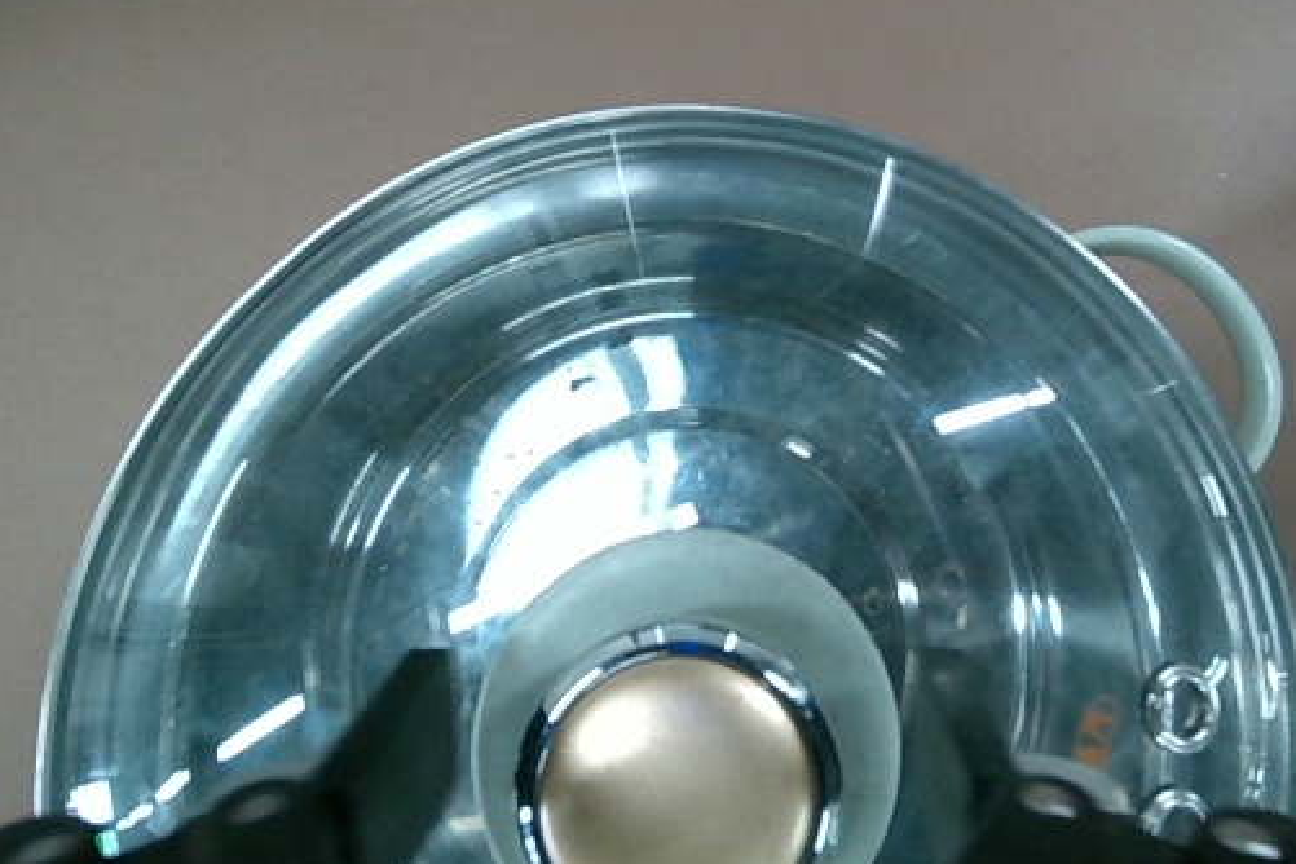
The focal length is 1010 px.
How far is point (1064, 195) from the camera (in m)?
0.356
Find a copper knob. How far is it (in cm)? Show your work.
Position in the image: (676, 777)
Edges: (536, 785), (818, 785)
Apparent size = 818 − 536 = 282 px
True size ≈ 3.9 cm
Depth = focal length × true size / apparent size = 1010 × 3.9 / 282 = 14.0 cm
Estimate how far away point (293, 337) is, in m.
0.183
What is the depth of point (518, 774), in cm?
14.1
